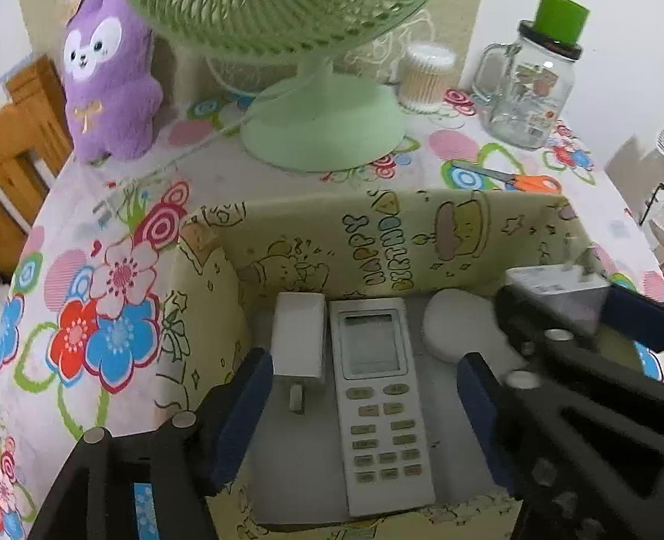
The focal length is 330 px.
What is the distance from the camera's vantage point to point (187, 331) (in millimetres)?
117

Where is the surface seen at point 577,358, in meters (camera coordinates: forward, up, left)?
(0.064, -0.023, -0.061)

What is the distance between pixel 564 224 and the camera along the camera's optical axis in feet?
0.469

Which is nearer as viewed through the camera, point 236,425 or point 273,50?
point 236,425

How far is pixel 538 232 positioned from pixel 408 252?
3.04 inches

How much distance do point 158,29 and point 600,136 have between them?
2.378 ft

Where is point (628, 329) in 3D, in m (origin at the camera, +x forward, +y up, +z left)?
(0.094, -0.025, -0.120)

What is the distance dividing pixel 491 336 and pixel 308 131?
0.234 metres

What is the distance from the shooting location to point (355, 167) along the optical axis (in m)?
0.290

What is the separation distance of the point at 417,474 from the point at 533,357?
102mm

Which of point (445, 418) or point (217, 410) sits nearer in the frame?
point (217, 410)

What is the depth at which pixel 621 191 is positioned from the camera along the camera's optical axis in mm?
601

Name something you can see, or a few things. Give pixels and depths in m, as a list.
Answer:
- grey charger (553, 287): 0.106 m
- green desk fan (321, 127): 0.292 m
- white charger (297, 336): 0.162 m
- yellow cartoon-print box (304, 225): 0.145 m
- white remote (377, 392): 0.163 m
- purple plush toy (107, 73): 0.232 m

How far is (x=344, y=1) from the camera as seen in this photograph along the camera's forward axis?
138 mm

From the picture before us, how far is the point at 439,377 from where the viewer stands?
185 millimetres

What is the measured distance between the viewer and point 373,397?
16.2 cm

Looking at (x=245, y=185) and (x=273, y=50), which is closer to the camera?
(x=273, y=50)

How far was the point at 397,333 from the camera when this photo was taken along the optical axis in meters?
0.181
